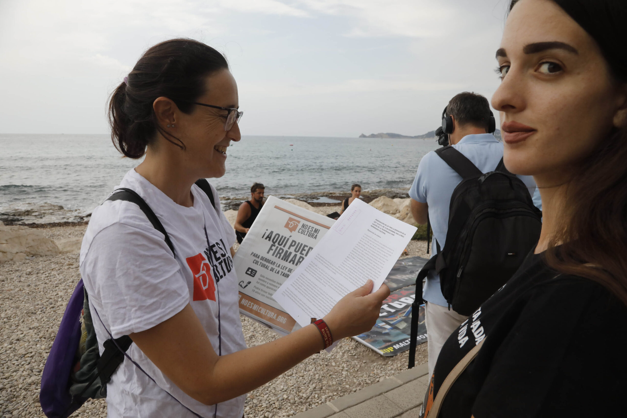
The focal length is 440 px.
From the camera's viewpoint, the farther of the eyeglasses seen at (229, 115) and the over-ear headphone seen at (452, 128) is the over-ear headphone.
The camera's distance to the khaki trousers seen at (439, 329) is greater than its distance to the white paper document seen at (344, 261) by 19.0 in.
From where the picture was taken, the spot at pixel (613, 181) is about 20.5 in away.
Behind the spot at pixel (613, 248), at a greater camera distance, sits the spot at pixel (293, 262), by 19.8 in.
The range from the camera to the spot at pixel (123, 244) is 27.2 in.
